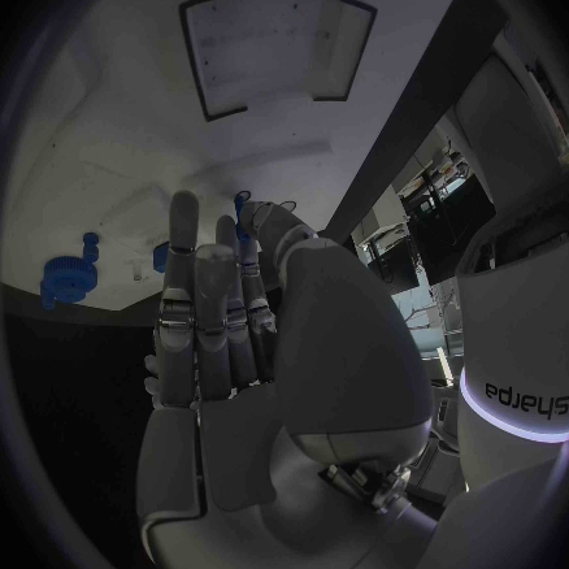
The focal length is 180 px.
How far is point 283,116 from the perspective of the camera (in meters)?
0.084

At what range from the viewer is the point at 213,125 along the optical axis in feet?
0.243

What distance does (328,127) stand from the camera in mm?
100

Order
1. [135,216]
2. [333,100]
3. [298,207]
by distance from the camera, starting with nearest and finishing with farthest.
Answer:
1. [333,100]
2. [135,216]
3. [298,207]

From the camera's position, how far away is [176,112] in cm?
5.8

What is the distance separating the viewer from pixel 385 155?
0.483 feet

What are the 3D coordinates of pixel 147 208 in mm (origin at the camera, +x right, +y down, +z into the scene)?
(-94, -41, 93)

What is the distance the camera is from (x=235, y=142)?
0.295 ft

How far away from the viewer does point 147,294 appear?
227mm

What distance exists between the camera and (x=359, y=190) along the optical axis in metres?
0.200

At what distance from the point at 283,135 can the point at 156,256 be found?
131 mm

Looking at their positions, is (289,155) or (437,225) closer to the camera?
(289,155)

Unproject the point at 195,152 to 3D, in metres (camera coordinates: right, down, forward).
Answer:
(-0.053, -0.062, 0.084)

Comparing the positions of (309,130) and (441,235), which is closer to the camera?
(309,130)

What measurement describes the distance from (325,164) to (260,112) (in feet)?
0.222

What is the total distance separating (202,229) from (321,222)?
17.0cm

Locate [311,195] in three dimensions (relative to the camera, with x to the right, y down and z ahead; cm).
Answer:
(2.7, -7.2, 16.6)

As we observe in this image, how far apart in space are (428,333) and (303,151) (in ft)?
13.128

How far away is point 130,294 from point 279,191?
0.794 ft

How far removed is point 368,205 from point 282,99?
9.83 inches

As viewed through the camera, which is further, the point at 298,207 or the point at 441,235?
the point at 441,235

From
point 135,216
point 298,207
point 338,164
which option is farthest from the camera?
point 298,207

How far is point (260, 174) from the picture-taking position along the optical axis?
11.3 centimetres
